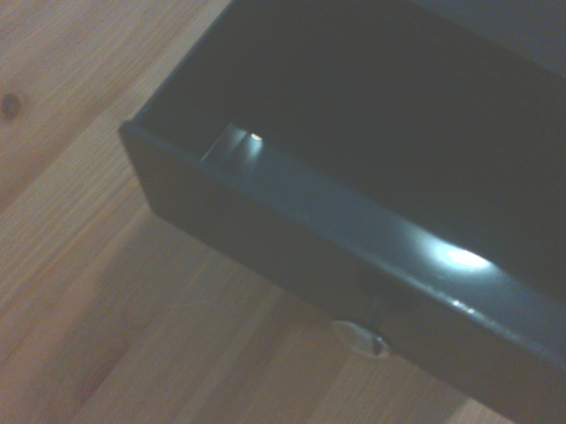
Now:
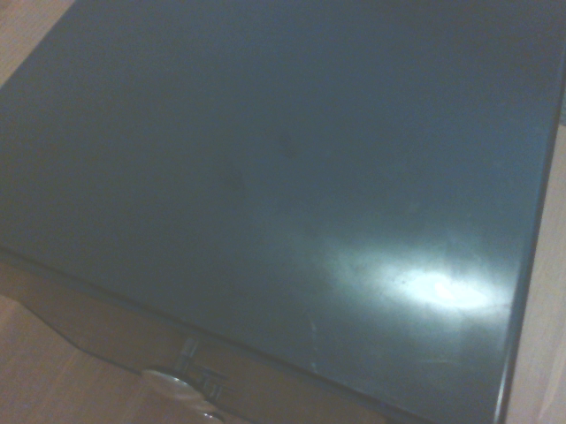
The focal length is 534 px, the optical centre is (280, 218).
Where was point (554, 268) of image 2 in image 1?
out of view
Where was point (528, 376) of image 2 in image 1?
out of view
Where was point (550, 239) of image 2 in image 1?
out of view
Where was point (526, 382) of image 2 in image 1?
out of view
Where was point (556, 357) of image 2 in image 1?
out of view
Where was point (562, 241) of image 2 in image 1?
out of view
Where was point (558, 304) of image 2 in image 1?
out of view
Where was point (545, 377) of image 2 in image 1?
out of view
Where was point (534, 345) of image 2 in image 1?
out of view
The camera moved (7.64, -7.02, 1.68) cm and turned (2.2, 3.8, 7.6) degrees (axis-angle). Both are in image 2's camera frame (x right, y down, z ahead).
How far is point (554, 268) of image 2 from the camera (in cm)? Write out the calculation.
In image 1: out of view, so can't triangulate
Depth by eye ~ 31.4 cm
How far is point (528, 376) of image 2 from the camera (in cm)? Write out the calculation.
In image 1: out of view, so can't triangulate
Depth by eye ~ 28.6 cm
